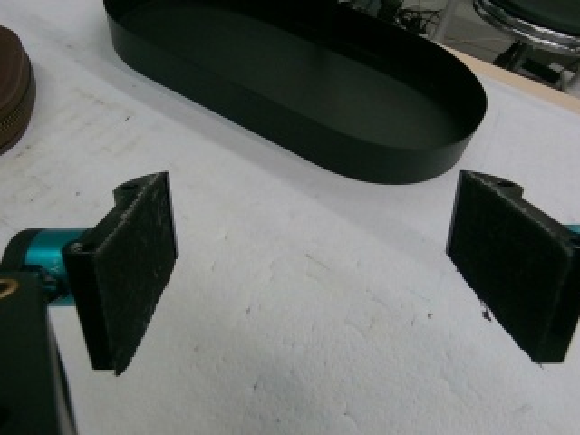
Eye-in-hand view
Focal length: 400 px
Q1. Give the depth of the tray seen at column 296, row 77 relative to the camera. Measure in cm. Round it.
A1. 31 cm.

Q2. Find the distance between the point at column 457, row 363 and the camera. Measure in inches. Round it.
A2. 7 in.

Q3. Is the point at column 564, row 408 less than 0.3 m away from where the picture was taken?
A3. Yes.

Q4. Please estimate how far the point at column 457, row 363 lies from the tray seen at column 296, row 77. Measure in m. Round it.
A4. 0.23 m.

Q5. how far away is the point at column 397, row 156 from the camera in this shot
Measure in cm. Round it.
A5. 23 cm.

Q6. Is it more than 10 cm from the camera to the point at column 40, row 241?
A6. No.

